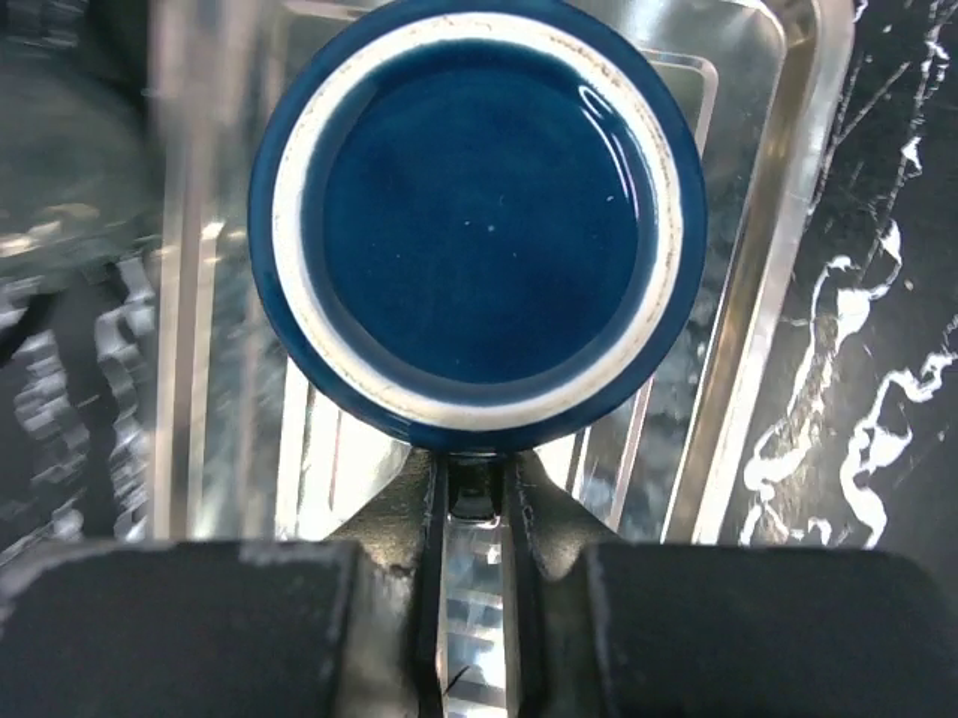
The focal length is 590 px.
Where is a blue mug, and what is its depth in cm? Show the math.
Pixel: (482, 225)
Opposite edges: (249, 227), (707, 227)
Apparent span = 707 - 249 = 458 px
Actual span ≈ 7.3 cm
Distance from the camera = focal length × actual span / apparent span = 590 × 7.3 / 458 = 9.4 cm
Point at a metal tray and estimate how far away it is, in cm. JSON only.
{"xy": [734, 374], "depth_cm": 24.3}
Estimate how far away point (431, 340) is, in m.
0.099
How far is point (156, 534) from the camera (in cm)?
28.0
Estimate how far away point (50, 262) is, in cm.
21.3
